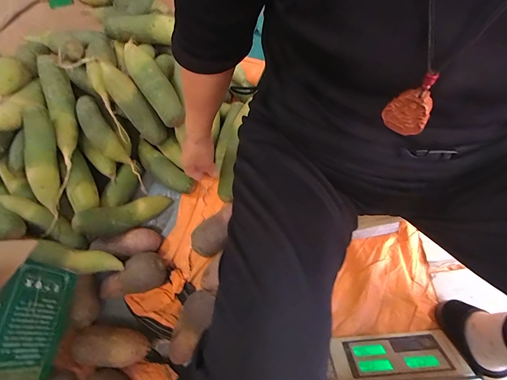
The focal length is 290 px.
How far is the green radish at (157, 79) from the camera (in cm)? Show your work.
Endpoints: (125, 43), (182, 123)
Physical size ≈ 21.2 cm
Size in pixels = sqrt((182 - 125)^2 + (123 - 43)^2) = 98 px
Distance from the camera = focal length * physical size / size in pixels = 290 * 21.2 / 98 = 62.7 cm
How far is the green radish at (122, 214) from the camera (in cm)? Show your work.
Endpoints: (72, 224), (172, 201)
Physical size ≈ 22.4 cm
Size in pixels = sqrt((172 - 72)^2 + (224 - 201)^2) = 103 px
Distance from the camera = focal length * physical size / size in pixels = 290 * 22.4 / 103 = 63.1 cm
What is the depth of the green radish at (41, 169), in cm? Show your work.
Endpoints: (41, 106), (55, 217)
Physical size ≈ 22.5 cm
Size in pixels = sqrt((55 - 41)^2 + (217 - 106)^2) = 112 px
Distance from the camera = focal length * physical size / size in pixels = 290 * 22.5 / 112 = 58.3 cm
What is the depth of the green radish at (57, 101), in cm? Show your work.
Endpoints: (42, 54), (71, 158)
Physical size ≈ 22.3 cm
Size in pixels = sqrt((71 - 42)^2 + (158 - 54)^2) = 108 px
Distance from the camera = focal length * physical size / size in pixels = 290 * 22.3 / 108 = 59.9 cm
